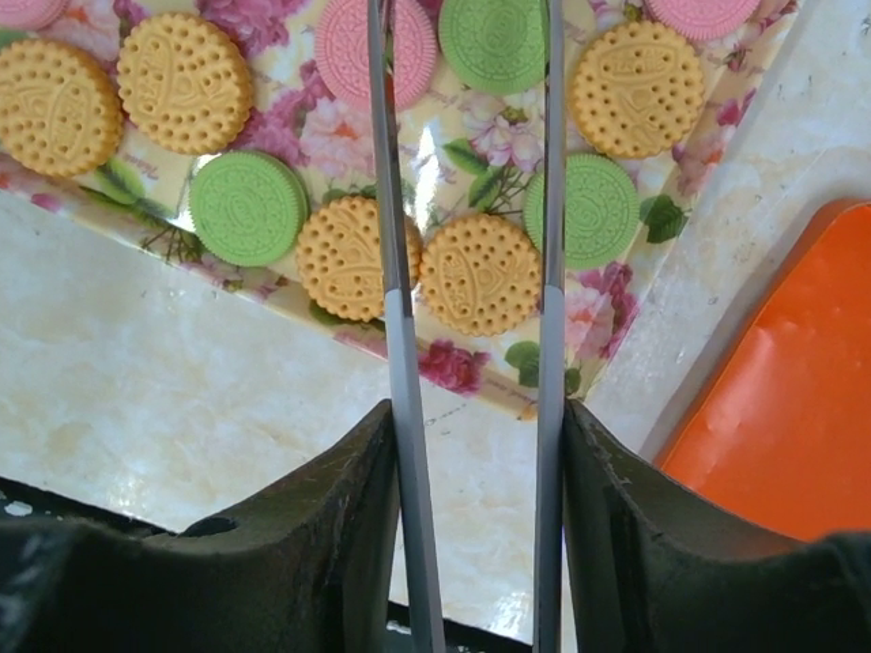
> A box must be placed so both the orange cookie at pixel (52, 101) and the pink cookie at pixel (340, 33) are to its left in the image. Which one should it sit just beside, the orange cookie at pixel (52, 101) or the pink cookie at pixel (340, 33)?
the pink cookie
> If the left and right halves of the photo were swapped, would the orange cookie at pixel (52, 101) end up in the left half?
no
